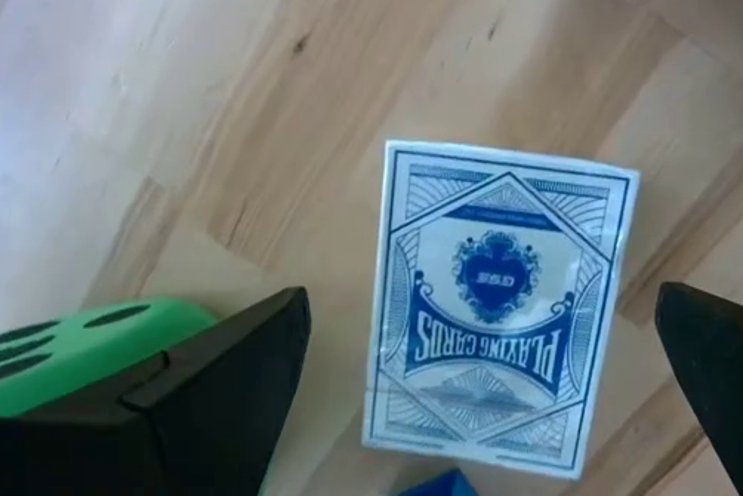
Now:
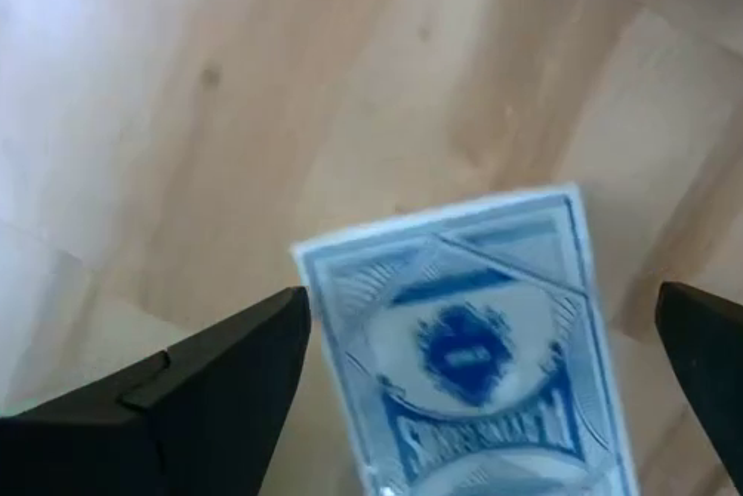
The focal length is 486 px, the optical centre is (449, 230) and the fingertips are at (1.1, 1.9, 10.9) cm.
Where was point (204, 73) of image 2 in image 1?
[294, 41]
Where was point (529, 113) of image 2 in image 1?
[573, 116]
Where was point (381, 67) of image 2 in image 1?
[449, 57]
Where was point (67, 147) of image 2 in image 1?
[166, 87]
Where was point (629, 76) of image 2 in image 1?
[666, 91]
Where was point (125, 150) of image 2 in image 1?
[216, 97]
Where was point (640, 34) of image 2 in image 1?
[678, 59]
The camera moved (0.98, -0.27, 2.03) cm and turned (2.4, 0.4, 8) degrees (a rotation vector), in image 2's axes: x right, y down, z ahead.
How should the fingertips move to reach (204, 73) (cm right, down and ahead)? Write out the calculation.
Match in image 1: (294, 41)
Lens distortion: small
Without the rotation = (294, 41) rotated by (-2.4, -0.4, -8) degrees = (269, 87)
Shift in x = 269 - 204 = 65 px
Pixels from centre = 269 - 449 = -180 px
Depth = (focal length * move right - pixels from centre * move ahead) / shift = (486 * 0.98 - (-180) * 2.03) / 65 = (476.28 - (-365.4)) / 65 = 841.68 / 65 = 12.9 cm
Right of the camera = (x - centre x) * depth / focal length = (204 - 449) * 12.9 / 486 = -6.5 cm
Down from the camera = (y - centre y) * depth / focal length = (73 - 230) * 12.9 / 486 = -4.2 cm
From the fingertips = (right, down, depth) - fingertips = (-6.5, -4.2, 12.9) - (1.1, 1.9, 10.9) = (-7.6, -6.1, 2.0) cm
Between the fingers? no
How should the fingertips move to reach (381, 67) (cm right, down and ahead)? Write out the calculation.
Match in image 1: (449, 57)
Lens distortion: small
Without the rotation = (449, 57) rotated by (-2.4, -0.4, -8) degrees = (423, 81)
Shift in x = 423 - 381 = 42 px
Pixels from centre = 423 - 449 = -26 px
Depth = (focal length * move right - pixels from centre * move ahead) / shift = (486 * 0.98 - (-26) * 2.03) / 42 = (476.28 - (-52.78)) / 42 = 529.06 / 42 = 12.6 cm
Right of the camera = (x - centre x) * depth / focal length = (381 - 449) * 12.6 / 486 = -1.8 cm
Down from the camera = (y - centre y) * depth / focal length = (67 - 230) * 12.6 / 486 = -4.2 cm
From the fingertips = (right, down, depth) - fingertips = (-1.8, -4.2, 12.6) - (1.1, 1.9, 10.9) = (-2.9, -6.1, 1.7) cm
Between the fingers? no
